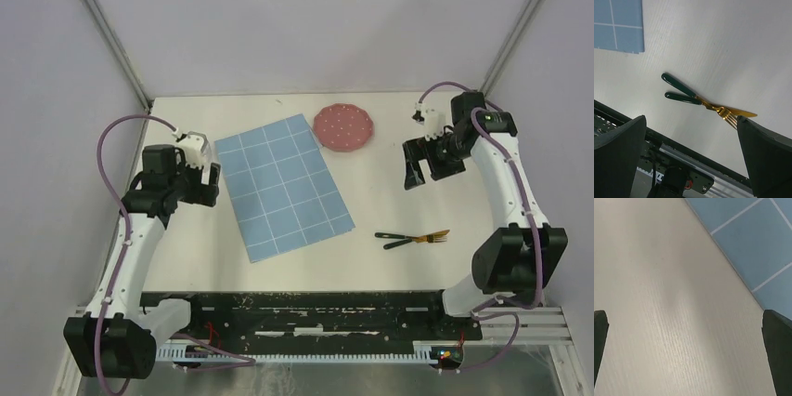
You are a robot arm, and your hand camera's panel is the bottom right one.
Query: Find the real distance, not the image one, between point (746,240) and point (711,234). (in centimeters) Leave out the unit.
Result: 4.3
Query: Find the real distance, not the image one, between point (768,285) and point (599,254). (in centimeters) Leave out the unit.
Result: 20.6
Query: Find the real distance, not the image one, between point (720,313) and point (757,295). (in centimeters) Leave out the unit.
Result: 4.8
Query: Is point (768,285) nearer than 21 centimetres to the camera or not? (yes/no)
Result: no
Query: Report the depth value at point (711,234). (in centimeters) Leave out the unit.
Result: 31.3
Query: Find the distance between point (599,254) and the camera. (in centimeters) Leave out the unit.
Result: 32.0
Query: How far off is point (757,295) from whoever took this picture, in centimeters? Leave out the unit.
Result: 31.9
